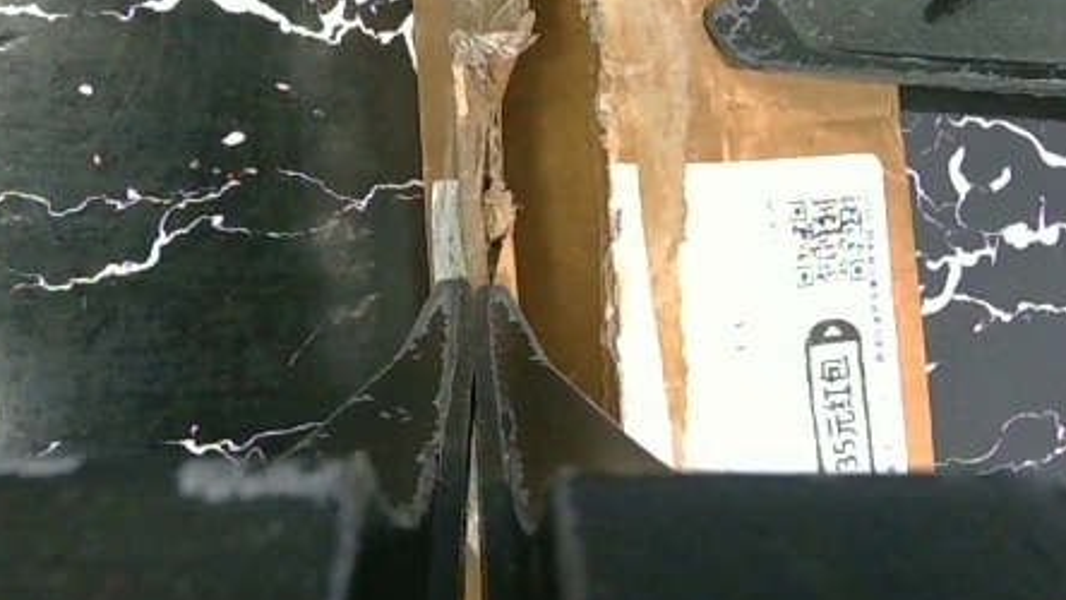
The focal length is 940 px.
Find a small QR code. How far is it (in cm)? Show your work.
Pixel: (831, 231)
Edge pixels: (825, 196), (836, 280)
Apparent size = √((836 - 825)² + (280 - 196)²) = 85 px
Real size ≈ 1.5 cm
Distance from the camera = focal length · real size / apparent size = 940 · 1.5 / 85 = 16.6 cm
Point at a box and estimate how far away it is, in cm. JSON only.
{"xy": [697, 224], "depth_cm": 16.1}
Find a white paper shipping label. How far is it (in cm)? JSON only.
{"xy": [788, 253], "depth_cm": 16.9}
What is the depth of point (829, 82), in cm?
17.6
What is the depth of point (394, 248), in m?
0.210
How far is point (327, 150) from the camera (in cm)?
20.4
